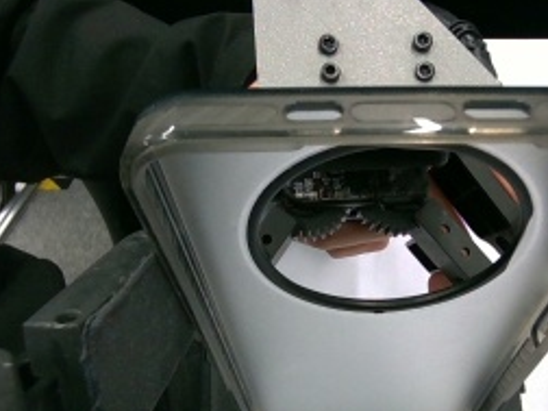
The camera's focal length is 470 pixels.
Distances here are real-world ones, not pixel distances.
The spot at pixel (512, 153) lies at a distance from the spot at pixel (42, 188) of about 59.9 inches.
As the crow flies, the spot at pixel (246, 299) to the spot at pixel (472, 188) is 3.9 inches.
Given the spot at pixel (246, 299) and the spot at pixel (42, 188), the farther one from the lens is the spot at pixel (42, 188).
The depth of the spot at pixel (512, 153) is 2.3 inches.
The camera is separated from the spot at pixel (105, 79) by 12.8 inches.
The spot at pixel (472, 188) appears at a camera distance of 5.9 inches.
